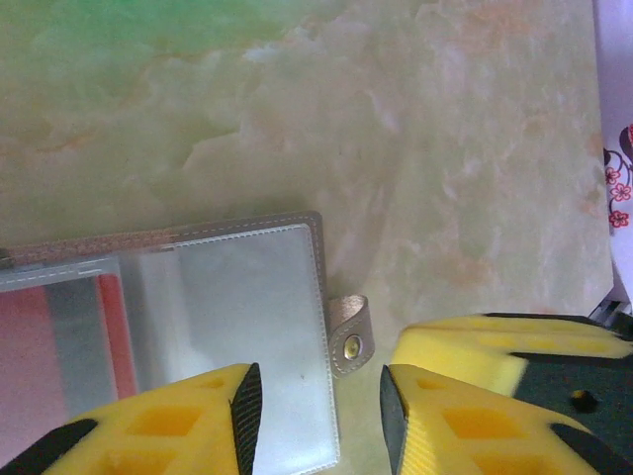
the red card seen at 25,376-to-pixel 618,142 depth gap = 33 cm
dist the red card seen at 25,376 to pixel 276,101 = 12 cm
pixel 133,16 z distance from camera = 12 cm
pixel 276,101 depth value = 16 cm
